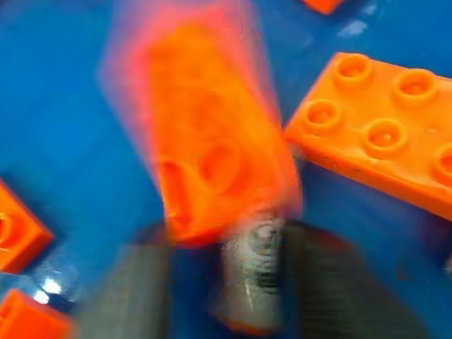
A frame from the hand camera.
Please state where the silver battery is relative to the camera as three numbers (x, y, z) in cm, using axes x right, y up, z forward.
(1.8, -2.3, 8.9)
